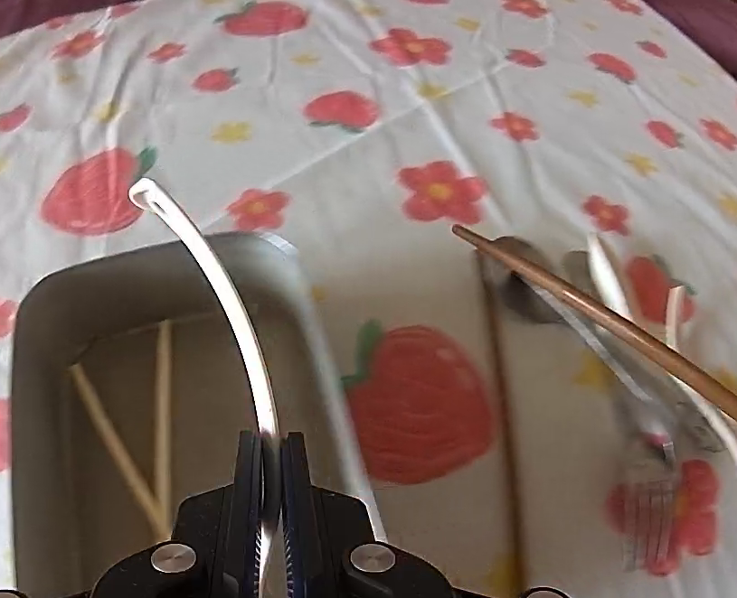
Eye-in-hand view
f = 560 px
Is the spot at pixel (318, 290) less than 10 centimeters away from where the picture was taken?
nope
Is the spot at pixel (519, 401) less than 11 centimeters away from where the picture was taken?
nope
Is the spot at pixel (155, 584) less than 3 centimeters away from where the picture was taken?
nope
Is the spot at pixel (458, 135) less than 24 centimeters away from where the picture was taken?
nope
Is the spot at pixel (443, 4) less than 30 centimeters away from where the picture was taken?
nope
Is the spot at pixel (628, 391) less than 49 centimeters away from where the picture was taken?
yep
